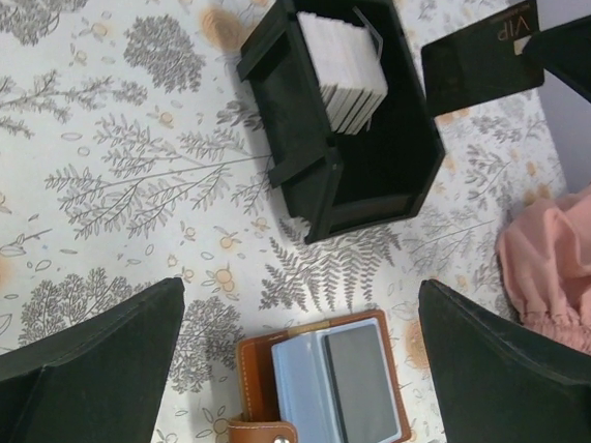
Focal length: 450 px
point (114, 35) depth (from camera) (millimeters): 311
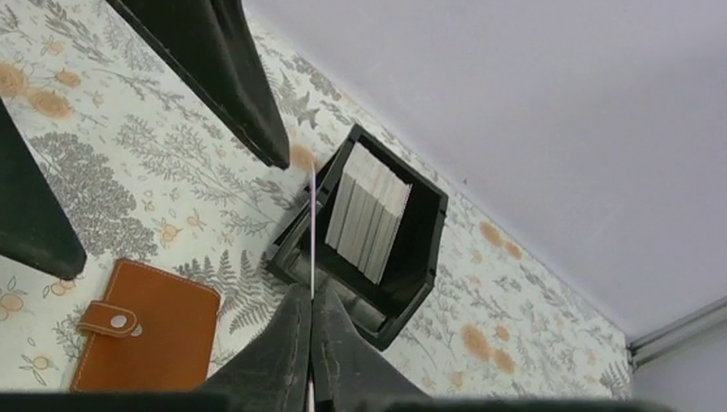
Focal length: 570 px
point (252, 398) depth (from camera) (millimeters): 74
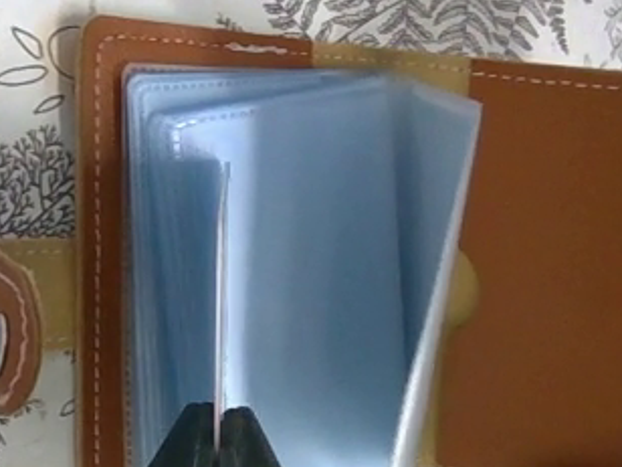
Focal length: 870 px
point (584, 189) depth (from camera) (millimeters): 185
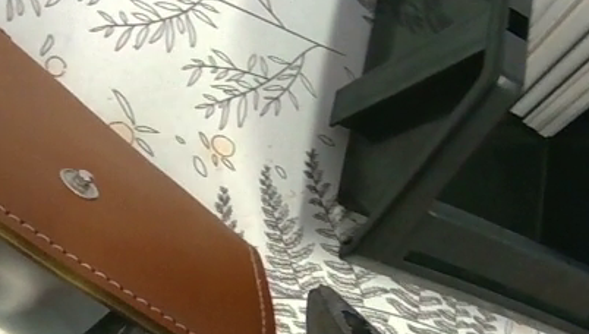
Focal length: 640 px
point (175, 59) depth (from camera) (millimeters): 201
